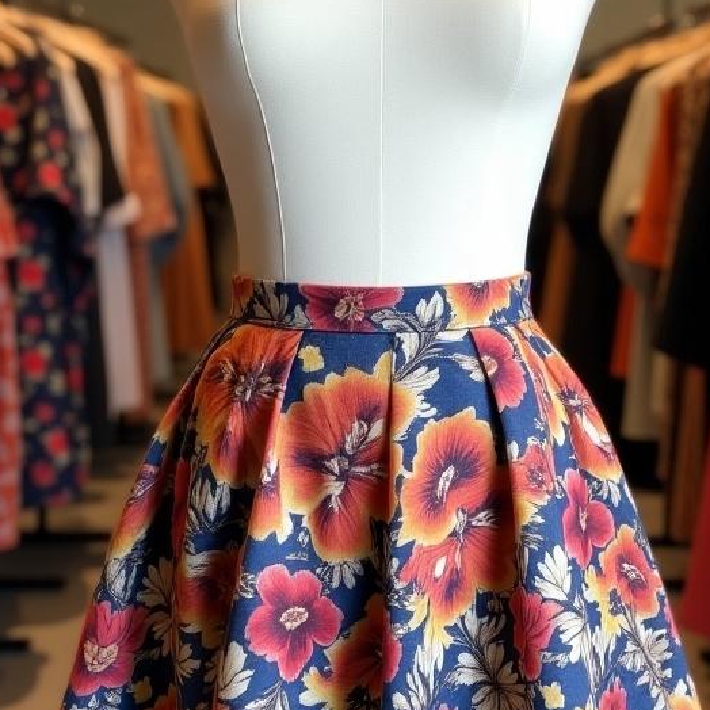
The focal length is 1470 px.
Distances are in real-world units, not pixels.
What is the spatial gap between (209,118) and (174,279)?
3.78m

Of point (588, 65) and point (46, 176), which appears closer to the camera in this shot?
point (46, 176)

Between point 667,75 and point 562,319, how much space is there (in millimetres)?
831

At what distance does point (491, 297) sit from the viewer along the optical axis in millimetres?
1076

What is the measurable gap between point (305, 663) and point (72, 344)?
2191mm

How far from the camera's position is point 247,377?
1059 millimetres

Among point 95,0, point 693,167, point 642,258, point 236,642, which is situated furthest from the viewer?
point 95,0

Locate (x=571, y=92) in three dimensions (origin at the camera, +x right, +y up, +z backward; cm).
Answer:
(61, 73, -408)

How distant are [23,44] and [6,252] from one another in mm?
507

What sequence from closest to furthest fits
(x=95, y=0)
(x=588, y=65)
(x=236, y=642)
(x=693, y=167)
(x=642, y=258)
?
(x=236, y=642), (x=693, y=167), (x=642, y=258), (x=588, y=65), (x=95, y=0)

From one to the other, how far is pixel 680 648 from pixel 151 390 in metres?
3.23

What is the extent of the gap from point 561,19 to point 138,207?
2.68 m

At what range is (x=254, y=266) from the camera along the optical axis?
1111 millimetres

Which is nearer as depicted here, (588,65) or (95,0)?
(588,65)

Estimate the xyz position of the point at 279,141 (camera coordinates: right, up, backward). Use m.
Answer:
(-0.05, 0.15, -1.06)

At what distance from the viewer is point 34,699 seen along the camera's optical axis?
2.94 meters

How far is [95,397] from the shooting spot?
3354 millimetres

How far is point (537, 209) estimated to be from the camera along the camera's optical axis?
4160mm

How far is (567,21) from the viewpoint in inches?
41.6

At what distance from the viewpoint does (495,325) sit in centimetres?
107

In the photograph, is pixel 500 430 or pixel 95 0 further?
pixel 95 0

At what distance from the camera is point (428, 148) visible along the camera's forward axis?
1.05 metres

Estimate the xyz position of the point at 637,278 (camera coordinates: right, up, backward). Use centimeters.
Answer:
(60, 16, -309)
